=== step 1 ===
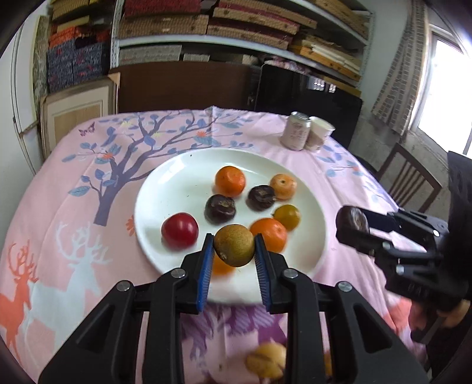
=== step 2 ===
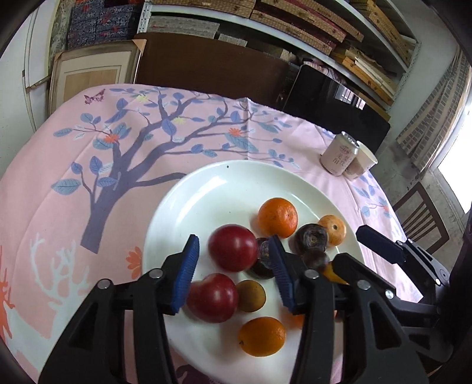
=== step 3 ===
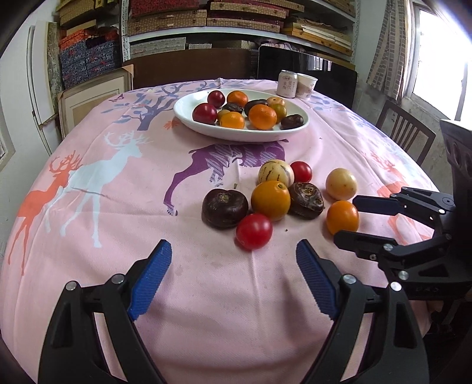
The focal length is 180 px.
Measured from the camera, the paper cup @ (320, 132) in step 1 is forty-two centimetres away.
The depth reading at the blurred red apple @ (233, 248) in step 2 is twelve centimetres.
